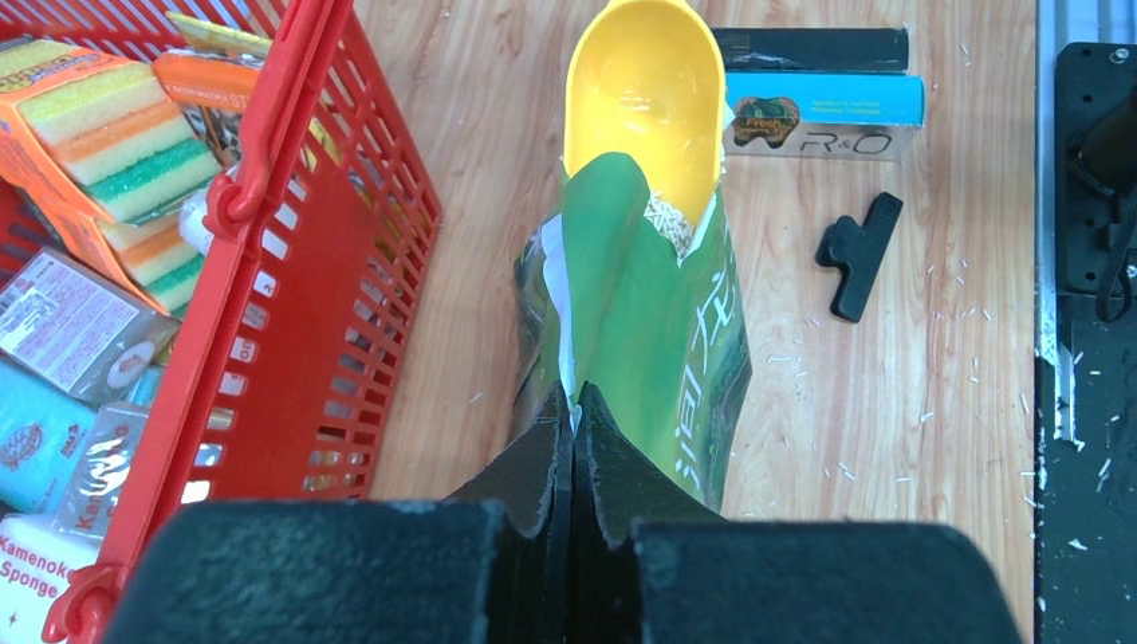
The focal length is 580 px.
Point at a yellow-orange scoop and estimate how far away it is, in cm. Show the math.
Pixel: (645, 93)
Opposite edges: (566, 105), (723, 115)
Size in the image = sqrt((723 - 566)^2 + (115 - 105)^2) = 157 px
True size ≈ 6.0 cm
Distance = focal length * true size / size in the image = 580 * 6.0 / 157 = 22.2 cm
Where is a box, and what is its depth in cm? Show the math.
Pixel: (807, 114)
Opposite edges: (823, 156), (826, 75)
Size in the image = sqrt((826 - 823)^2 + (156 - 75)^2) = 81 px
True size ≈ 5.8 cm
Distance = focal length * true size / size in the image = 580 * 5.8 / 81 = 41.5 cm
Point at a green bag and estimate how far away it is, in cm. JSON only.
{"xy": [633, 328], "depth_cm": 17.4}
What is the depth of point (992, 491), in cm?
37.6
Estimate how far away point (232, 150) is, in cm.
37.0
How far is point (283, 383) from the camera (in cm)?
28.8
